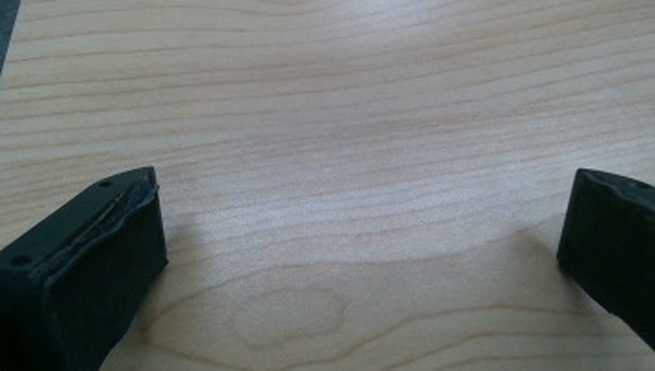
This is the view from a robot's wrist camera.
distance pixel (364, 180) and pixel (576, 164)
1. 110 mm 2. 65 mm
2
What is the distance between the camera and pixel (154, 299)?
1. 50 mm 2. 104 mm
2
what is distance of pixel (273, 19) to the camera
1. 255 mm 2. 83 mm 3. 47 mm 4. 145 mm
4
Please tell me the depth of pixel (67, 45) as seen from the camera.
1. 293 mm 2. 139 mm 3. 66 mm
2
